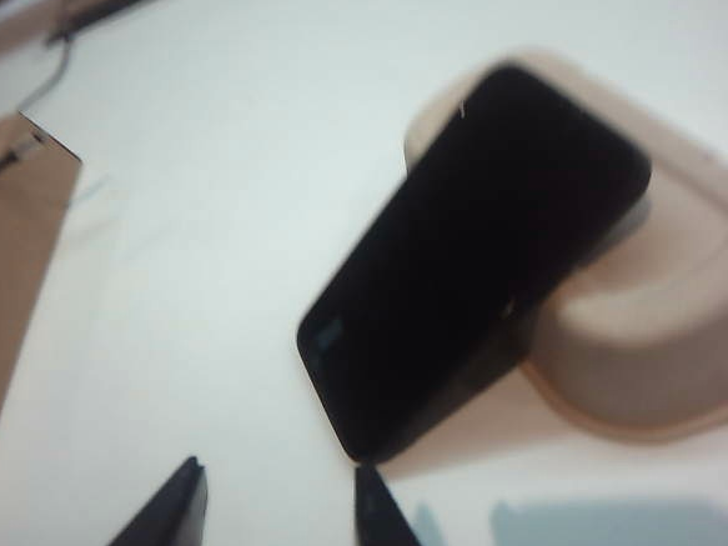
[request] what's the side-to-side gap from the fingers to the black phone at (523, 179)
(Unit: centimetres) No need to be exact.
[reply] 7 centimetres right, roughly.
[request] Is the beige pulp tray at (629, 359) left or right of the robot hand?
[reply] Should be right.
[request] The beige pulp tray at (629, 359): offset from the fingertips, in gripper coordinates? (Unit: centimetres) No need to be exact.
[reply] Shift 10 centimetres right, 4 centimetres down and 8 centimetres forward.
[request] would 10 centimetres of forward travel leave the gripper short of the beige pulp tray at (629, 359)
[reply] Nope
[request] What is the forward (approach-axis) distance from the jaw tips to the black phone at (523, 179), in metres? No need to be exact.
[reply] About 0.12 metres, forward only.
